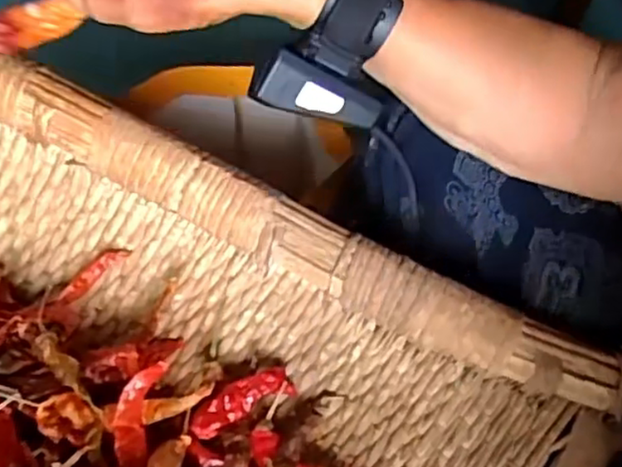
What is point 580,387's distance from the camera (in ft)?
1.154

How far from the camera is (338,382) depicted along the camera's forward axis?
382 millimetres

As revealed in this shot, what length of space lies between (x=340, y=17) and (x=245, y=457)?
228 millimetres

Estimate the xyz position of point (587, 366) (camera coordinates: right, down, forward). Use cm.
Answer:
(15.0, 7.2, 35.4)

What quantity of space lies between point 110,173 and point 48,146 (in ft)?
0.166

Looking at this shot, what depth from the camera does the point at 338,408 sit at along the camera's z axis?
0.375 meters

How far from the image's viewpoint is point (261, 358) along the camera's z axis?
15.37 inches

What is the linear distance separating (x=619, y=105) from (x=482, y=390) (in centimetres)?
16.8

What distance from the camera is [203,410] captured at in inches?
14.05

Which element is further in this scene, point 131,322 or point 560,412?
point 131,322

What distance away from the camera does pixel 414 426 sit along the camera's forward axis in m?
0.362

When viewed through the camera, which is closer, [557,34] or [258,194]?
[557,34]

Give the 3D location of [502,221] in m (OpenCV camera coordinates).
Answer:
(0.114, -0.007, 0.388)

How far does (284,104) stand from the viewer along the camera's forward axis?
14.05 inches

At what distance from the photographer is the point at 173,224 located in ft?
1.341

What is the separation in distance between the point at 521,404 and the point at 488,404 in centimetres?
1.7

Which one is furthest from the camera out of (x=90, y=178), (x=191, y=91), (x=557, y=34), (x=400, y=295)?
(x=191, y=91)

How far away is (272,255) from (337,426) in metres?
0.103

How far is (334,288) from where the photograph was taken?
38.2 centimetres

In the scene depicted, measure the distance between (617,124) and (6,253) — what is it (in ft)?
1.215

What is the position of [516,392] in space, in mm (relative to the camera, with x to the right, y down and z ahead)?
(113, 87, 361)

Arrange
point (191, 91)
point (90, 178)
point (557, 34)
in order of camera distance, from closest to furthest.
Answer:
point (557, 34) < point (90, 178) < point (191, 91)

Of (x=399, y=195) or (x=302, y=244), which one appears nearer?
(x=302, y=244)
